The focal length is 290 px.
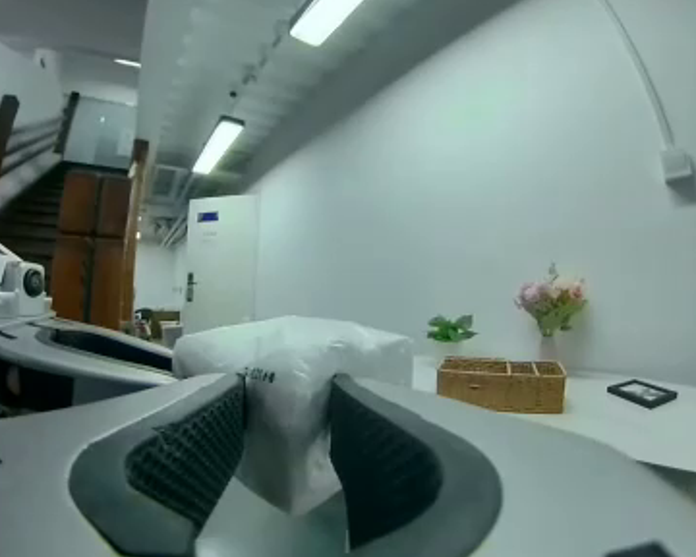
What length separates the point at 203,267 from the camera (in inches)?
126.24

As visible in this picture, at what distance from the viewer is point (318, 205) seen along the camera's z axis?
2.217m

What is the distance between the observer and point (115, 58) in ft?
8.089

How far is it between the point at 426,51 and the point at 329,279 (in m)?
1.567

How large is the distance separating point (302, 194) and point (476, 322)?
1731mm

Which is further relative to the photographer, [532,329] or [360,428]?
[532,329]

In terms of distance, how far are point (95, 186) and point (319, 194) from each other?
5.838 ft

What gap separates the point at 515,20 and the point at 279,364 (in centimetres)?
164.6

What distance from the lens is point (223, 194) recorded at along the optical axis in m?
3.776

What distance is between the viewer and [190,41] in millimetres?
1433

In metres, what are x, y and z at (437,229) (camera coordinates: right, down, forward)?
(0.432, -0.226, 1.393)

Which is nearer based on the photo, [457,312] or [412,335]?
[457,312]

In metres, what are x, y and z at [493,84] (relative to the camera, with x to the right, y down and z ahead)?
(0.690, -0.825, 1.105)

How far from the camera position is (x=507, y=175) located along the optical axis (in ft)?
3.665

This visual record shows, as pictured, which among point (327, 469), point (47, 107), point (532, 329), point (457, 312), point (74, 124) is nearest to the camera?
point (327, 469)

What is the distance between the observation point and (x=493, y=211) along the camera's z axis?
3.863 ft

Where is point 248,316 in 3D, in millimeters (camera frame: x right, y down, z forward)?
(-1085, 440, 3133)

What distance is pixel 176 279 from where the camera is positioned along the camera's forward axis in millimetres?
4236

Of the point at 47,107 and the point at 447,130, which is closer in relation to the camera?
the point at 447,130

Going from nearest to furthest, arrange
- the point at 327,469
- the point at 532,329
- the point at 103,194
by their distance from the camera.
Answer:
the point at 327,469 → the point at 103,194 → the point at 532,329

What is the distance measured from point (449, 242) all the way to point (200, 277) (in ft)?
9.516

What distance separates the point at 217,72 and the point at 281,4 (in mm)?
847

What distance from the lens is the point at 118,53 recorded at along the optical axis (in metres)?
2.393
